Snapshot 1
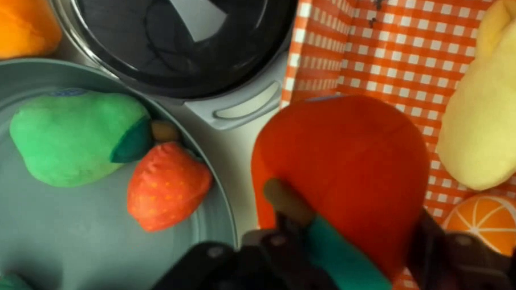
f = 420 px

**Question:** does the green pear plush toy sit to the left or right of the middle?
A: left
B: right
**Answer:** A

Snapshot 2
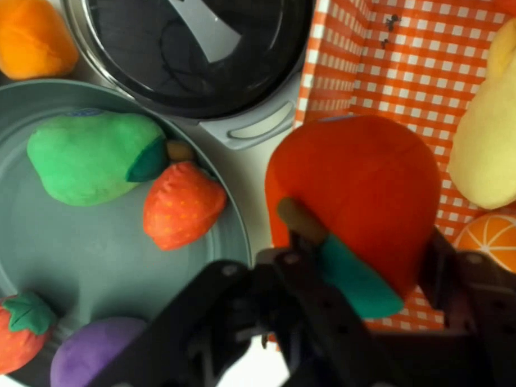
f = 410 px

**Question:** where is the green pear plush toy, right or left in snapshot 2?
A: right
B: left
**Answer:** B

